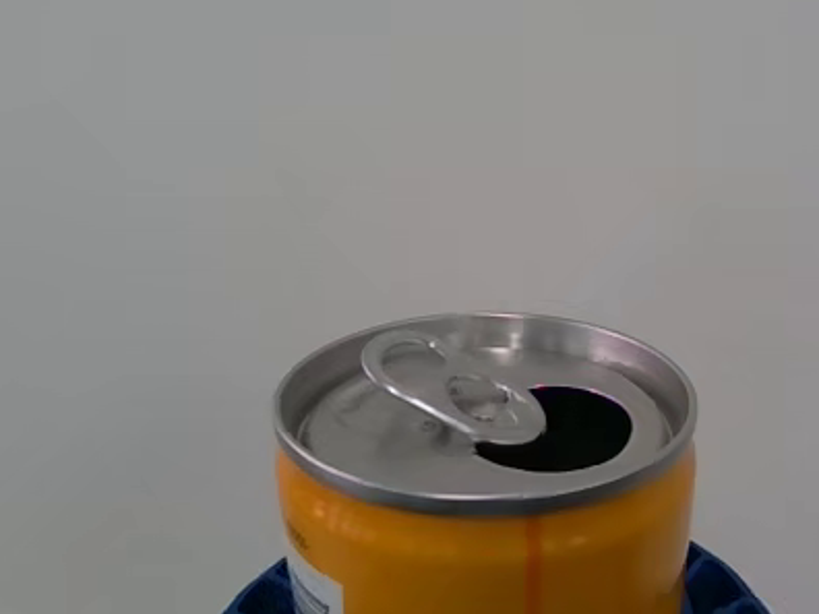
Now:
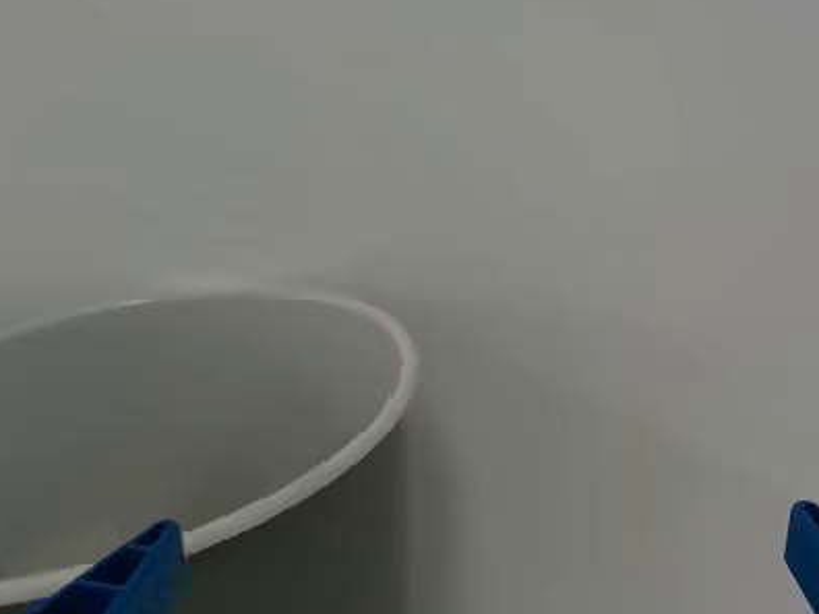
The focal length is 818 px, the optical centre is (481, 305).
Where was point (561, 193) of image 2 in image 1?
out of view
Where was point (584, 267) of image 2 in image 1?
out of view
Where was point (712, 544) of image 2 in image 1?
out of view
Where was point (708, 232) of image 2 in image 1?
out of view
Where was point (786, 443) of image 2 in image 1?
out of view
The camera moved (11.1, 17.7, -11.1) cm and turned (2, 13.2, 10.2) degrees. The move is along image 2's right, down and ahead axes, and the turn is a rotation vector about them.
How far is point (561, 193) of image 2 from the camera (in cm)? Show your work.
In image 1: out of view, so can't triangulate
Depth ~ 35.7 cm
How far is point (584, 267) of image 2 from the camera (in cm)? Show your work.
In image 1: out of view, so can't triangulate
Depth ~ 37.0 cm
